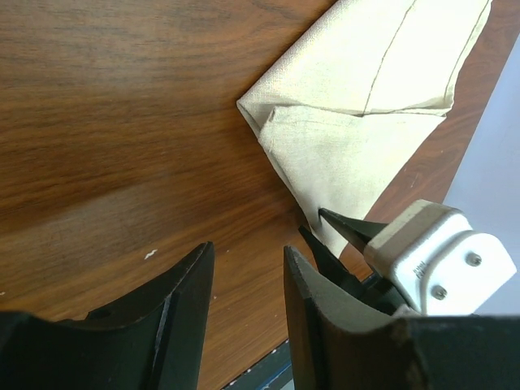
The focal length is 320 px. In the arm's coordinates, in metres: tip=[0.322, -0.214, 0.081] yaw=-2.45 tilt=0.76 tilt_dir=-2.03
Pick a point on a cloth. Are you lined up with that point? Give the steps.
Cloth: pixel (344, 109)
Spot straight below the gripper: (176, 192)
Offset right in the image ≈ 0.156 m
Offset up in the image ≈ 0.023 m
Image right, in the arm's axes = (cos(yaw), sin(yaw)) = (cos(-2.45), sin(-2.45)) = (-0.770, -0.638)
Image up, in the arm's axes = (-sin(yaw), cos(yaw)) = (0.638, -0.770)
Move = offset right × image right + offset up × image up = 0.156 × (-0.770, -0.638) + 0.023 × (0.638, -0.770) = (-0.105, -0.117) m
New position = tip + move = (0.322, -0.214) + (-0.105, -0.117) = (0.217, -0.331) m
Length of the move = √((-0.105)² + (-0.117)²) = 0.157 m
Lined up (within 0.02 m)? 0.157 ≥ 0.02, so no
